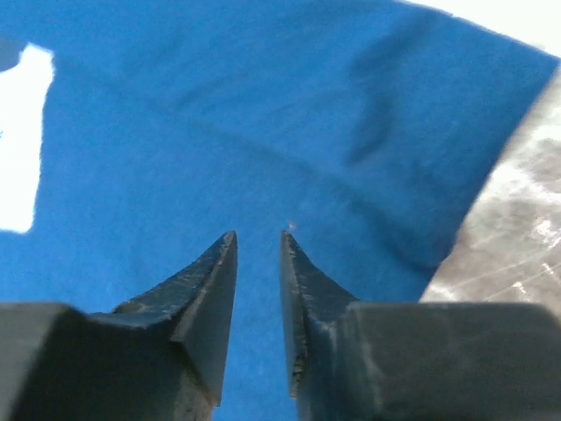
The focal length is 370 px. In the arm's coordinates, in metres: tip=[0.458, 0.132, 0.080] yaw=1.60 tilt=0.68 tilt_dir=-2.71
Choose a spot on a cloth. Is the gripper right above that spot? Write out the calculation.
Cloth: pixel (255, 104)
Spot straight below the gripper: (294, 201)
Gap right in the picture ~ -0.017 m
Gap up in the picture ~ 0.053 m
Picture right, in the arm's axes = (cos(yaw), sin(yaw)) = (cos(1.60), sin(1.60)) = (-0.029, 1.000)
Picture up, in the arm's axes = (-sin(yaw), cos(yaw)) = (-1.000, -0.029)
Move = gap right * picture right + gap up * picture up = -0.017 * (-0.029, 1.000) + 0.053 * (-1.000, -0.029) = (-0.053, -0.019) m
Target = tip + move = (0.458, 0.132) + (-0.053, -0.019) = (0.405, 0.113) m
Distance to move = sqrt((-0.053)**2 + (-0.019)**2) = 0.056 m
Lined up (within 0.02 m)? 0.056 >= 0.02, so no
